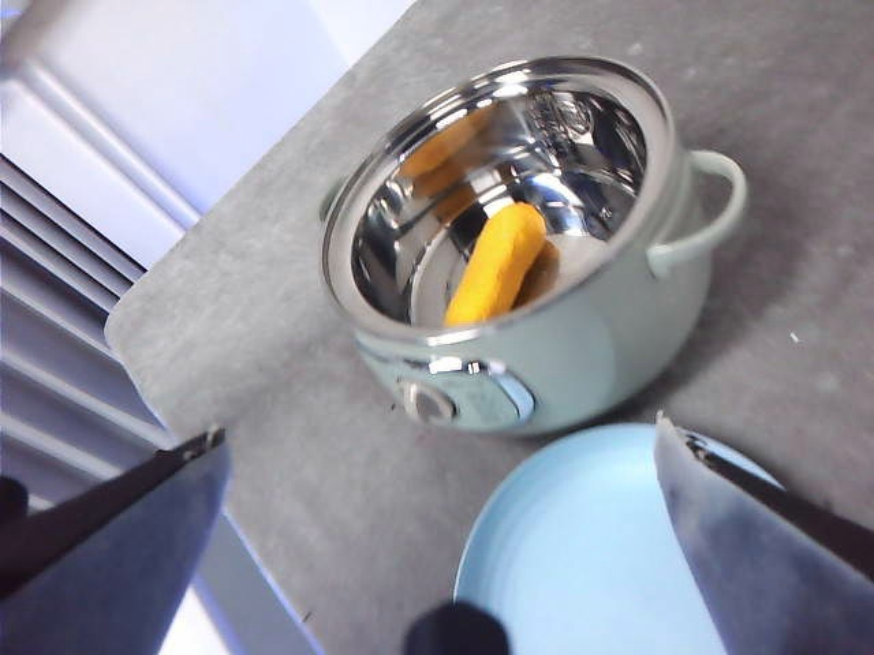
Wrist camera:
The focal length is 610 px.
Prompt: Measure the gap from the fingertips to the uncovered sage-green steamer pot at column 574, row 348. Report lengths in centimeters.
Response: Distance from the claw tips to the uncovered sage-green steamer pot is estimated at 21 cm.

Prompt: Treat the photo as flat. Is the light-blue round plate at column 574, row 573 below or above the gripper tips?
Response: The light-blue round plate at column 574, row 573 appears below the gripper tips in the photo.

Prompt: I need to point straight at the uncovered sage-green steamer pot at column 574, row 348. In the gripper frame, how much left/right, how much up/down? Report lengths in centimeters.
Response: To line the gripper up with the uncovered sage-green steamer pot at column 574, row 348 in its own frame, it should move 7 cm right and 6 cm down.

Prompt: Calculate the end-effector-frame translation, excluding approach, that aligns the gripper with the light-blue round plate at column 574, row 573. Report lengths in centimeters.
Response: Aligning the claw with the light-blue round plate in the gripper's frame takes 7 cm right and 19 cm down.

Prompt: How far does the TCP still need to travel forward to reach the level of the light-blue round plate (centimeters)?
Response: In the pointing direction, the distance still to close between the jaws and the light-blue round plate is 17 cm.

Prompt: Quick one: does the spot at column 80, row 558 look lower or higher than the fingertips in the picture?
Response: The spot at column 80, row 558 is lower in the picture.

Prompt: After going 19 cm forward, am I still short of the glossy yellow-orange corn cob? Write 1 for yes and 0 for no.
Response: 1

